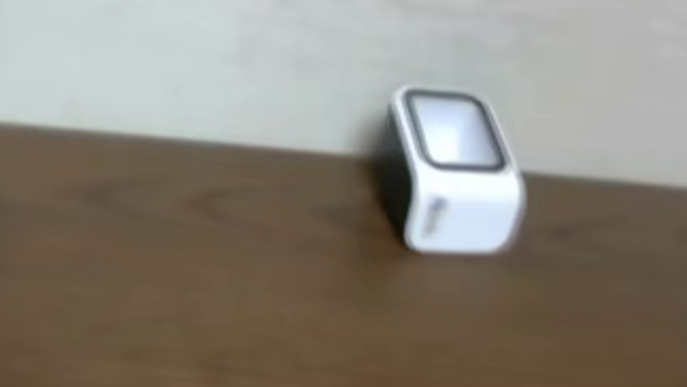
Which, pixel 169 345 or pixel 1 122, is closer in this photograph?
pixel 169 345

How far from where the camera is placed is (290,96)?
618 millimetres

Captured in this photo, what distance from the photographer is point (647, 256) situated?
24.55 inches

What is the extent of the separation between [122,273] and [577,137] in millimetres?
455

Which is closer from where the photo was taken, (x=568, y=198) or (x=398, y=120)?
(x=398, y=120)

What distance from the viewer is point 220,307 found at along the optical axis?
17.41 inches

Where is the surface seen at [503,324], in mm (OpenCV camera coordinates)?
(108, 92, 499)

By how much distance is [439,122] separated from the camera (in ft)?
1.880

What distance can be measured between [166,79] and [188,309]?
236mm

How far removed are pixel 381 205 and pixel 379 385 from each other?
209 mm

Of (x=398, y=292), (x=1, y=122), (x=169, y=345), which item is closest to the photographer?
(x=169, y=345)

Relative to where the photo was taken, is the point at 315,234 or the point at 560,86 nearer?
the point at 315,234

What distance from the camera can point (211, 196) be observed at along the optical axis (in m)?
0.549

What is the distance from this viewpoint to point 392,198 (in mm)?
589

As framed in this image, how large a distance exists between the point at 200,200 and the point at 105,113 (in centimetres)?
13.2

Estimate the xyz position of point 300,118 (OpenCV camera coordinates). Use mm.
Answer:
(-40, -67, 632)

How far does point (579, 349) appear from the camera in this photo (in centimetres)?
49.4

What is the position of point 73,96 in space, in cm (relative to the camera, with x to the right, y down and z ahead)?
(-23.3, -8.5, 57.6)

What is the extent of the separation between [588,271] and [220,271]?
0.297m

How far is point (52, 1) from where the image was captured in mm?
532

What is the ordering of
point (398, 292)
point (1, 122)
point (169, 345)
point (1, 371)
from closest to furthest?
1. point (1, 371)
2. point (169, 345)
3. point (398, 292)
4. point (1, 122)

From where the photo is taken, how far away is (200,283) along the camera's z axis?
1.497 ft

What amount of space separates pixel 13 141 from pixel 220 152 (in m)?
0.178
